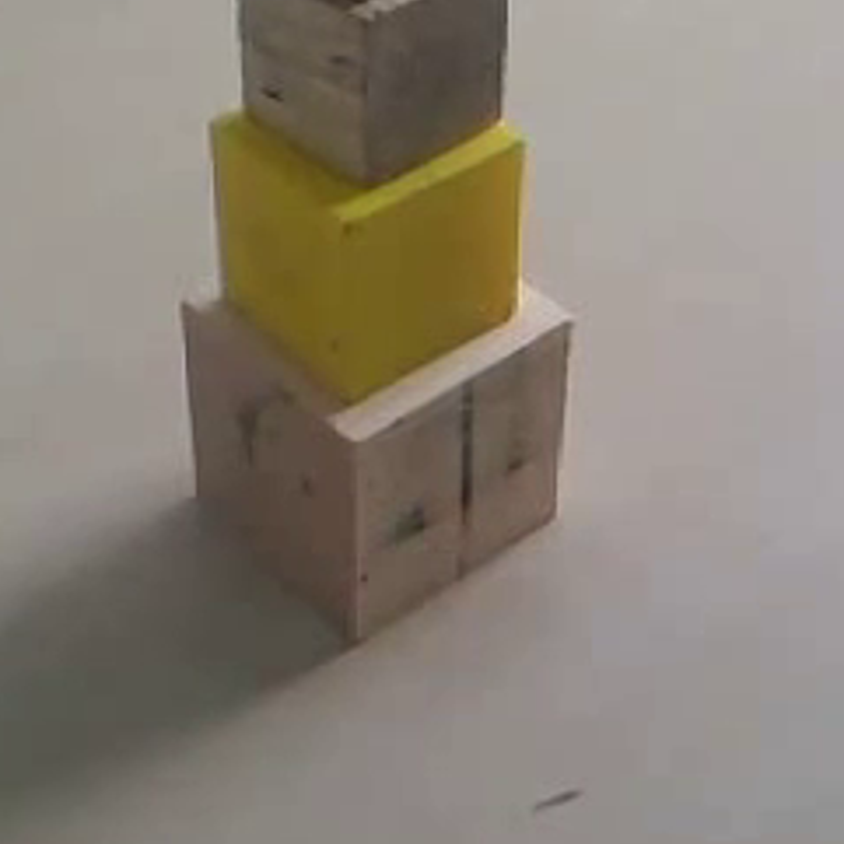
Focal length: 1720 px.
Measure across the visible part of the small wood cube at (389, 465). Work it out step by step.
Real span ≈ 10.8 cm
Opposite edges: (197, 474), (557, 459)
Apparent span = √((557 − 197)² + (474 − 459)²) = 360 px
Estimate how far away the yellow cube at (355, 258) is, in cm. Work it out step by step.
Real span ≈ 8.1 cm
Opposite edges: (221, 254), (518, 265)
Apparent span = √((518 − 221)² + (265 − 254)²) = 297 px
Distance = focal length × real span / apparent span = 1720 × 8.1 / 297 = 46.9 cm
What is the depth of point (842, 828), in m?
0.435
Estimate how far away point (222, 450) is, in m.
0.504
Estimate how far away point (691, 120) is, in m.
0.699
